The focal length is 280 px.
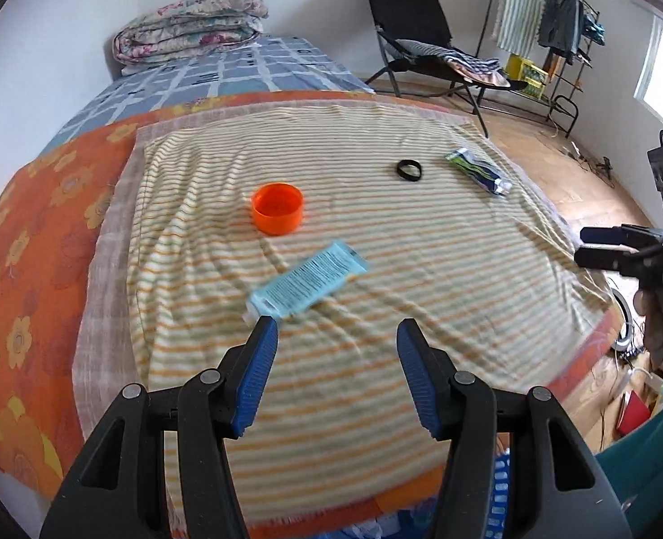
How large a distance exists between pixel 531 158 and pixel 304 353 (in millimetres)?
1706

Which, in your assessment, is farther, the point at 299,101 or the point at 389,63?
the point at 389,63

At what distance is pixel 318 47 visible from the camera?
132.7 centimetres

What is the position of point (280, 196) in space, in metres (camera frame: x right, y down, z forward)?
(-0.048, -0.068, 0.249)

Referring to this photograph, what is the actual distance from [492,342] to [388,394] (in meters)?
0.10

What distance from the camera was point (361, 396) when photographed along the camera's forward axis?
0.565 feet

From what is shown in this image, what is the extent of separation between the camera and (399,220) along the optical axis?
0.883 ft

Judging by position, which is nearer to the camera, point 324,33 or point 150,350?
point 150,350

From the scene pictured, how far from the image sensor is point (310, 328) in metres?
0.19

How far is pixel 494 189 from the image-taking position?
319 millimetres

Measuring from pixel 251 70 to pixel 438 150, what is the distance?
659 mm

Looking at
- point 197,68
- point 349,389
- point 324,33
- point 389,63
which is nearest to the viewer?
point 349,389

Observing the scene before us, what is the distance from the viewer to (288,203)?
0.825 ft

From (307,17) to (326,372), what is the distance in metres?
1.85

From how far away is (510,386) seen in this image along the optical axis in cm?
18.1

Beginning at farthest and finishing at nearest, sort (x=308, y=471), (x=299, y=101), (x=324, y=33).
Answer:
1. (x=324, y=33)
2. (x=299, y=101)
3. (x=308, y=471)

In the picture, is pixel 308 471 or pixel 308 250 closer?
pixel 308 471

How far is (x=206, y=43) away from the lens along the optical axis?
2.749 ft

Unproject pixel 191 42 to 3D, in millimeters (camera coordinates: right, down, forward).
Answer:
(-637, -1000, 799)

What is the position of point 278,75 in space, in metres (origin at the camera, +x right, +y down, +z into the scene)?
(-0.152, -0.542, 0.629)

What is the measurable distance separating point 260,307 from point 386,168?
234 millimetres

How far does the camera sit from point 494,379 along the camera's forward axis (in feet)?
0.60

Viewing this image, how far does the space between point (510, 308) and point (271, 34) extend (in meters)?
1.82
